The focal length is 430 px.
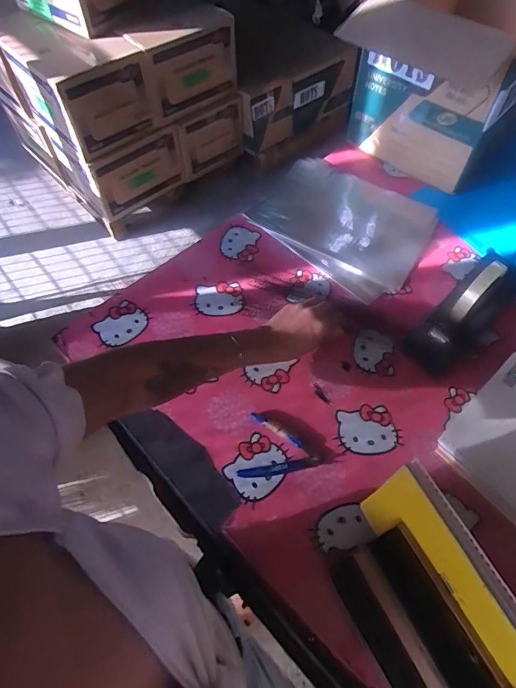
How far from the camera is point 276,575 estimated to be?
52.9 cm

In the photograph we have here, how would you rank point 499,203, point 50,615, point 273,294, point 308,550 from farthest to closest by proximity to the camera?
point 499,203
point 273,294
point 308,550
point 50,615

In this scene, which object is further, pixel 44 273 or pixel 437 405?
pixel 44 273

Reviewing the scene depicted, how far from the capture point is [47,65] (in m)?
1.436

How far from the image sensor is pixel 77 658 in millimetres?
221

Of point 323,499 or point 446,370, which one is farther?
point 446,370

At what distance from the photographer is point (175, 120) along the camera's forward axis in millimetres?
1770

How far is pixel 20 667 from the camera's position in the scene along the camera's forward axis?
201mm

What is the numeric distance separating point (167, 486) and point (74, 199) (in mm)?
1936

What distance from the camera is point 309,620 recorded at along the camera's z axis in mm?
500

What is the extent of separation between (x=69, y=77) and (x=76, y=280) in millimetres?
800

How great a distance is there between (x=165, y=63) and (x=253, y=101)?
0.509 meters

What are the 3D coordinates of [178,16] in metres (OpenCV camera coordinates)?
(-0.314, -1.291, 1.629)

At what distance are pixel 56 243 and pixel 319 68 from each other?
1.570m

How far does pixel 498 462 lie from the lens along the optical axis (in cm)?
56.5

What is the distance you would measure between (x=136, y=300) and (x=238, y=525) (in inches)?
15.25

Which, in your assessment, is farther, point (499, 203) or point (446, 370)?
point (499, 203)

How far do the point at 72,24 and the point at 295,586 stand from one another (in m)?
1.886

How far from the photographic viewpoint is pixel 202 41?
1.634 m

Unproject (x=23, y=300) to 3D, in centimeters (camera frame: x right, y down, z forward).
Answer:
(-99.3, -18.9, 187.7)

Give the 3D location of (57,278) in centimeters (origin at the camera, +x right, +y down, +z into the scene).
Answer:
(-86.9, -29.0, 191.2)

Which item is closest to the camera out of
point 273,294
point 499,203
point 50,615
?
point 50,615

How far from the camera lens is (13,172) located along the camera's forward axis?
7.493ft
